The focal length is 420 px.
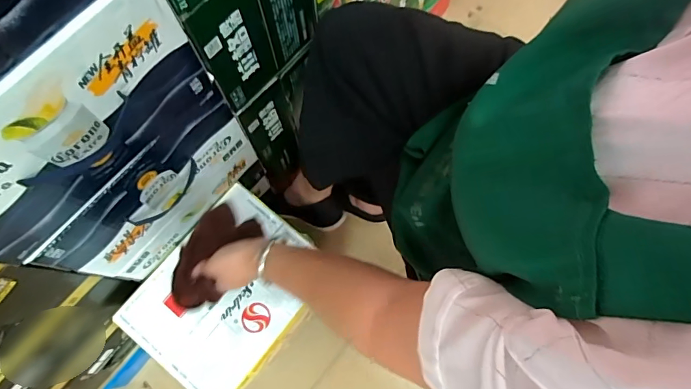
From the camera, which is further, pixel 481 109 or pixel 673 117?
pixel 481 109

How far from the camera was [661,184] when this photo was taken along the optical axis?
158 millimetres

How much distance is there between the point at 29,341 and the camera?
1.789 feet

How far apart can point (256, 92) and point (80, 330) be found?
0.451 meters

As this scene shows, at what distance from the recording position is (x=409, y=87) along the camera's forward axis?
1.680 ft

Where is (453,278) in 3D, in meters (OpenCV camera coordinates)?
(0.062, 0.048, 0.241)

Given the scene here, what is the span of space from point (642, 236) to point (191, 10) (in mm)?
400

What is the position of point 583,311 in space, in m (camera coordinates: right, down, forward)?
(0.082, 0.040, 0.145)

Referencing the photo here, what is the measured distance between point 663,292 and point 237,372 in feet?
2.040

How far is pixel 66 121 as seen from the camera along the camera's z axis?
34.4 cm

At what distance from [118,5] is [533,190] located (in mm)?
312

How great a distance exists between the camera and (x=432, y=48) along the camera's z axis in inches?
20.17

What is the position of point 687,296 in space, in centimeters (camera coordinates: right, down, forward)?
(9.6, 2.9, 11.9)

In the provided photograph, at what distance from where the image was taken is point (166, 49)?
0.380 meters

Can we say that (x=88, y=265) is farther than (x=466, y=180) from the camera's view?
Yes

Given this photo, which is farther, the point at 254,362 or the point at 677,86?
the point at 254,362

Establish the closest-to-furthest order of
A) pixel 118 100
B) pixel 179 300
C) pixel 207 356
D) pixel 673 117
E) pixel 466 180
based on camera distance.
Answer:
pixel 673 117, pixel 466 180, pixel 118 100, pixel 179 300, pixel 207 356

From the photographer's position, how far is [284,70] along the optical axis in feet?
2.039

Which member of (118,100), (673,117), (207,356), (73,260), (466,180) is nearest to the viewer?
(673,117)

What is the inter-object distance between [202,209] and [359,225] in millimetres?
496

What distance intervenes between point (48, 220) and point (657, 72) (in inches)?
19.10

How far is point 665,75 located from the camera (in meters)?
0.171

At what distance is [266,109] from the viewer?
660 millimetres
